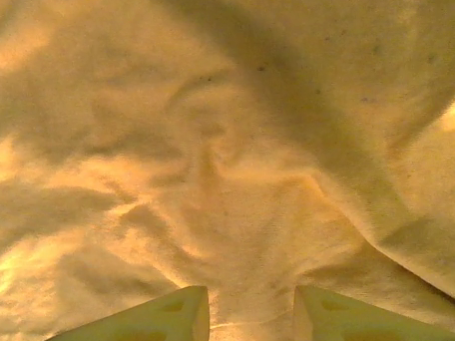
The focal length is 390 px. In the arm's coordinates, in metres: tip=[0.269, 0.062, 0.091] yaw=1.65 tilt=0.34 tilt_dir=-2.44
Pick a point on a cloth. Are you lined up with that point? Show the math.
Cloth: at (243, 167)
Going straight down, the gripper lands at: (287, 206)
Offset right in the picture ≈ -0.019 m
Offset up in the picture ≈ 0.018 m
Picture right, in the arm's axes = (cos(yaw), sin(yaw)) = (cos(1.65), sin(1.65)) = (-0.079, 0.997)
Picture up, in the arm's axes = (-sin(yaw), cos(yaw)) = (-0.997, -0.079)
Move = offset right × picture right + offset up × picture up = -0.019 × (-0.079, 0.997) + 0.018 × (-0.997, -0.079) = (-0.016, -0.020) m
New position = tip + move = (0.269, 0.062) + (-0.016, -0.020) = (0.253, 0.042) m
Distance to move = √((-0.016)² + (-0.020)²) = 0.026 m
Lined up (within 0.02 m)? 0.026 ≥ 0.02, so no
